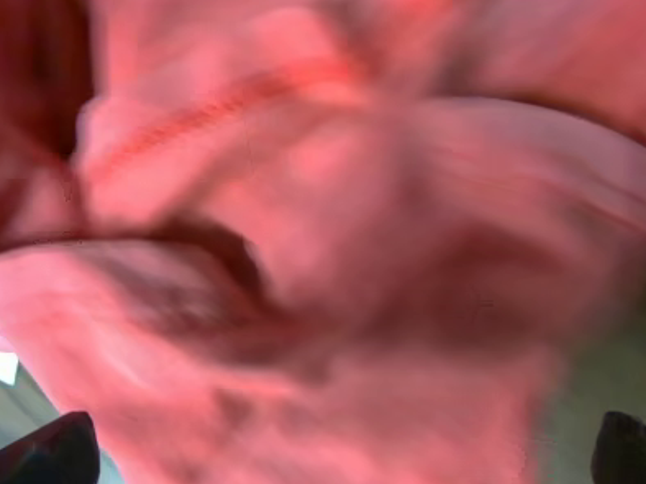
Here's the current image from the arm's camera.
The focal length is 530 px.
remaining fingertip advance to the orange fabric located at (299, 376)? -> 6.0 centimetres
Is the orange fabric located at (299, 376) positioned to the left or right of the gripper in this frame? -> Left
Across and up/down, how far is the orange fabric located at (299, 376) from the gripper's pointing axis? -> Left: 1.3 centimetres / down: 2.7 centimetres
